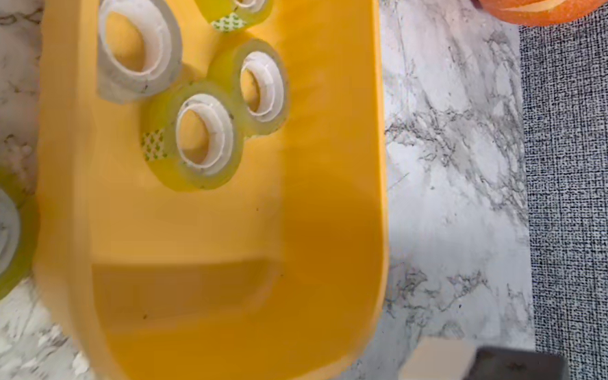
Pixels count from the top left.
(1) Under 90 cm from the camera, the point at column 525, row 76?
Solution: yep
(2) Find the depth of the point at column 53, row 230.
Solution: 12.8 cm
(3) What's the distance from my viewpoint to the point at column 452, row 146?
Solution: 47.6 cm
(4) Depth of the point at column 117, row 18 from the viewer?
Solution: 18.1 cm
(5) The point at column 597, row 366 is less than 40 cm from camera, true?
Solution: nope
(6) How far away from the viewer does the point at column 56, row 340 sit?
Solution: 16.4 cm
